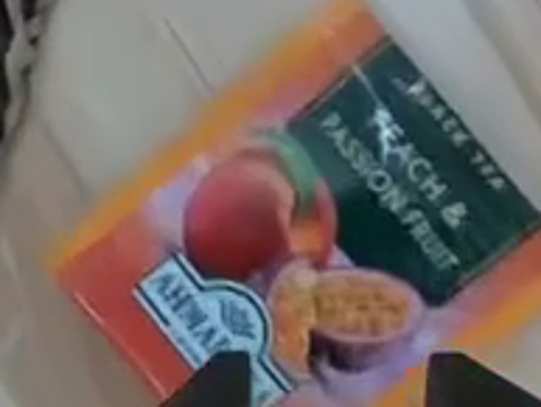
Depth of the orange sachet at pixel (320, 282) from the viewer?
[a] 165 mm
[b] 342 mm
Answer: a
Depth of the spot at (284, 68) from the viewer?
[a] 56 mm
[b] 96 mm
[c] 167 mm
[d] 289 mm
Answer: c
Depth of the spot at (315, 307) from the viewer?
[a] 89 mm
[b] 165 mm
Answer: b
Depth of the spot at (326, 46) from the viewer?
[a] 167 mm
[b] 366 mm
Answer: a
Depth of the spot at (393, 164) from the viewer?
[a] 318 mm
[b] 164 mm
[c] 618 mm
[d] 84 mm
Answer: b
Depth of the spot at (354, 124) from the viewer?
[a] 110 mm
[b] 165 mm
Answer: b
